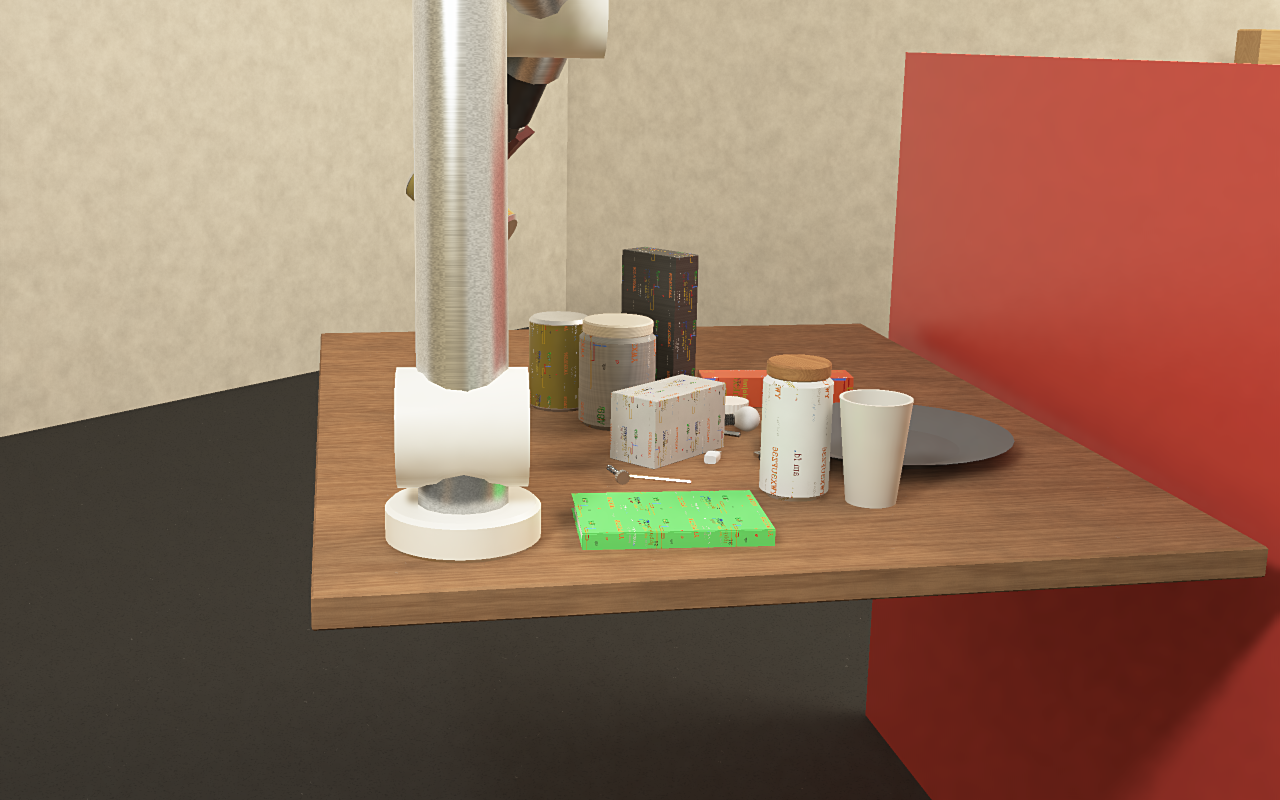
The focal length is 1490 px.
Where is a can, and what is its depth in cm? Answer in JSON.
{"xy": [554, 360], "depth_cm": 175.5}
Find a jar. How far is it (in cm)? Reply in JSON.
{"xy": [796, 427], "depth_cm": 142.3}
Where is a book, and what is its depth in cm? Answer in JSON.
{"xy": [670, 520], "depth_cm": 133.3}
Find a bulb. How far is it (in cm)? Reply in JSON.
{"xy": [743, 418], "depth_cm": 168.8}
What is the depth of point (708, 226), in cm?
558.8
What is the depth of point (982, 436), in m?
1.652
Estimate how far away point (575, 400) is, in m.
1.772
